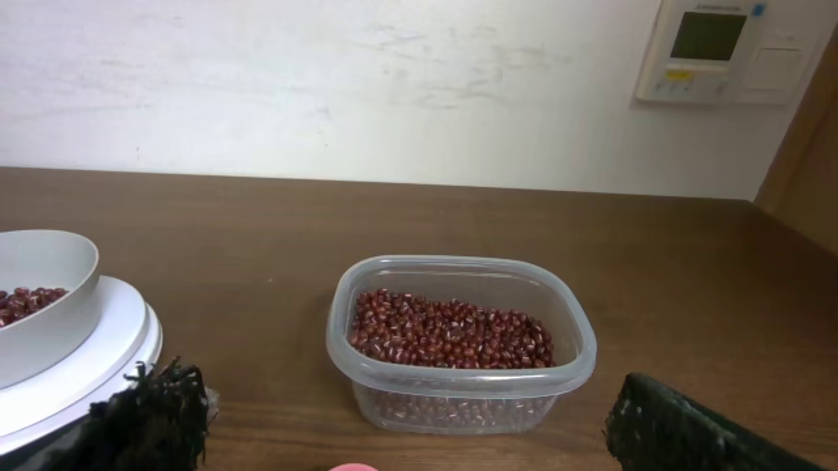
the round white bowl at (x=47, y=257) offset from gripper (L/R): left: 26.1 centimetres
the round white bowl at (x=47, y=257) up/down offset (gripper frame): down: 6.7 centimetres
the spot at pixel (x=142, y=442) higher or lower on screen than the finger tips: lower
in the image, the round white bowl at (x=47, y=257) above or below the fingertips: above
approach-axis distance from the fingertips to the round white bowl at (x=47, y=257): 19.1 centimetres
